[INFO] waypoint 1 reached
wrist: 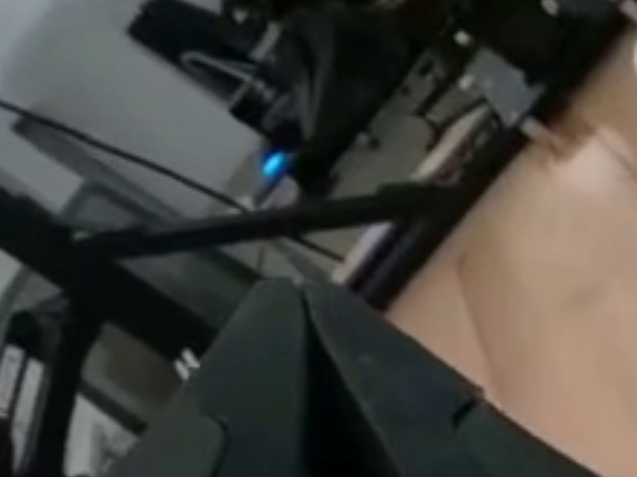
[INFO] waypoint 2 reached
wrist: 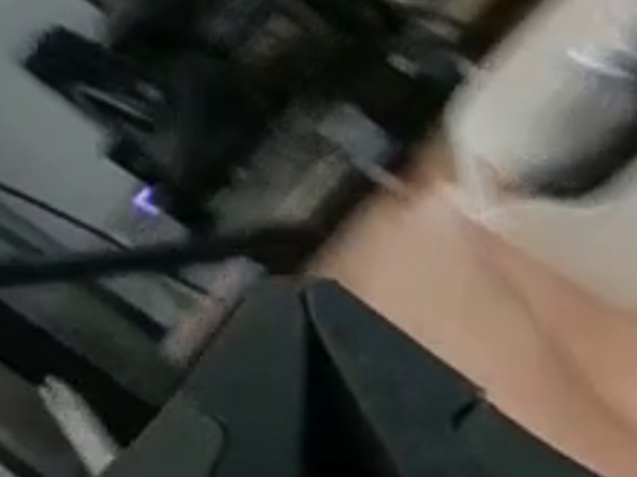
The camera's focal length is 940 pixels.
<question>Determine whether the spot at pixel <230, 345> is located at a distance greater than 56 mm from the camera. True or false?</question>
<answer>true</answer>
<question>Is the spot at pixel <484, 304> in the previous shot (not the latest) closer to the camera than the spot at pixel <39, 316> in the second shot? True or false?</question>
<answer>true</answer>
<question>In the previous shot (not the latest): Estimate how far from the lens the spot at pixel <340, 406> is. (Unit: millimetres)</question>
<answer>84</answer>
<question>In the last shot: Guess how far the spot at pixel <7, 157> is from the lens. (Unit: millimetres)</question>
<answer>5238</answer>
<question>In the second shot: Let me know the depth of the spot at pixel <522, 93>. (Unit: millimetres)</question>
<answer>468</answer>
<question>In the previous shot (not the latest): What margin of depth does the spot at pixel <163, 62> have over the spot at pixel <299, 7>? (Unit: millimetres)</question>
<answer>4751</answer>
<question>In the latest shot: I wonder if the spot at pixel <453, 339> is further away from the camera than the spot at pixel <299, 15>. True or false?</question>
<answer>false</answer>
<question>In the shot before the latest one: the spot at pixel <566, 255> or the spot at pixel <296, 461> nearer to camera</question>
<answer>spot at pixel <296, 461></answer>
